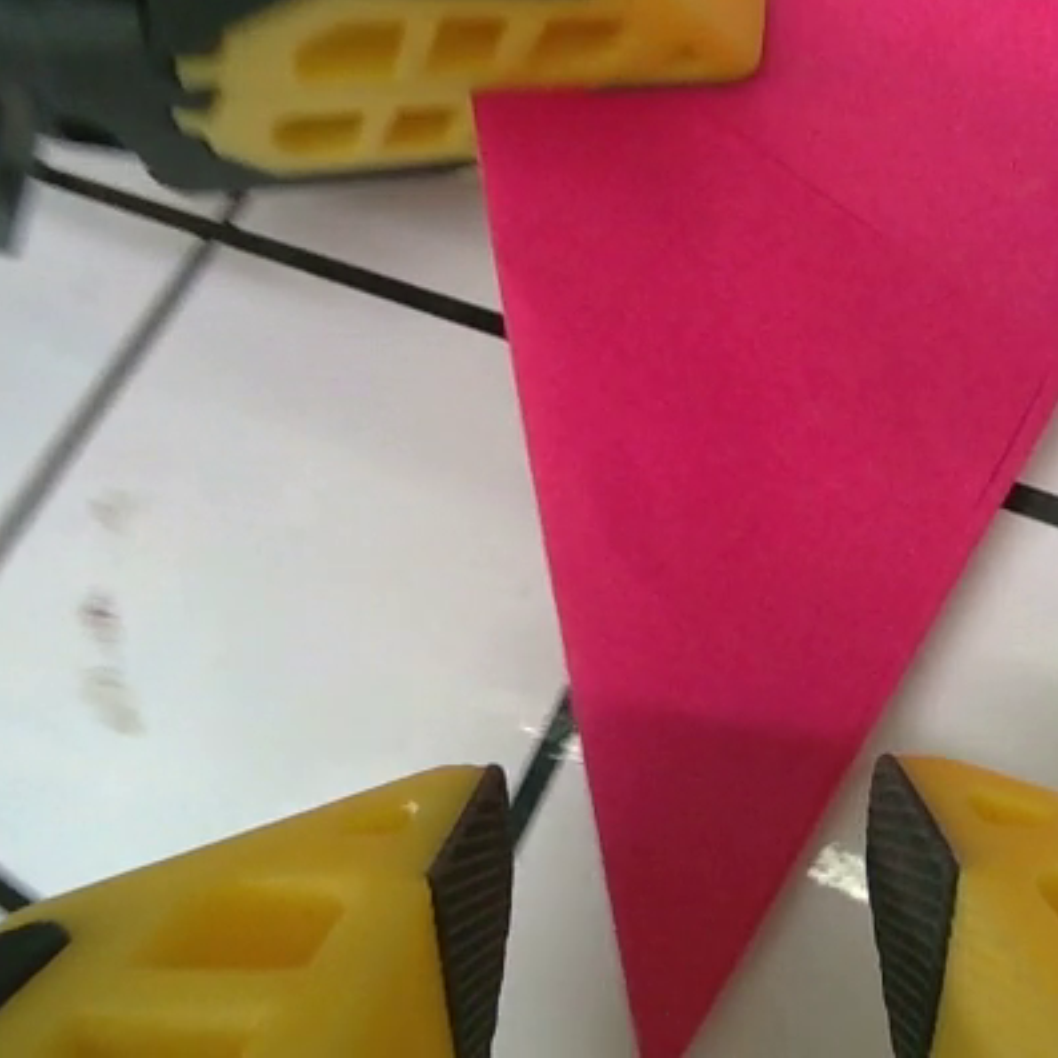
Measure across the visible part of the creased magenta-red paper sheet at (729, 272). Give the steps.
Actual span ≈ 7.5 cm
Edge pixels: (481, 131), (1030, 443)
Span in the image = √((1030 - 481)² + (443 - 131)²) = 631 px
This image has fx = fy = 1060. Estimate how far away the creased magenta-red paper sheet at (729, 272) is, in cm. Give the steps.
Distance = focal length × actual span / span in the image = 1060 × 7.5 / 631 = 12.6 cm
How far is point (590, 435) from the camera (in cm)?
12.2
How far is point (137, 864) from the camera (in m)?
0.14
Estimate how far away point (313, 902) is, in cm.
7.0
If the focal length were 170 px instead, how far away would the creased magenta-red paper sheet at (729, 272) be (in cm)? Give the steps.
Distance = focal length × actual span / span in the image = 170 × 7.5 / 631 = 2.0 cm
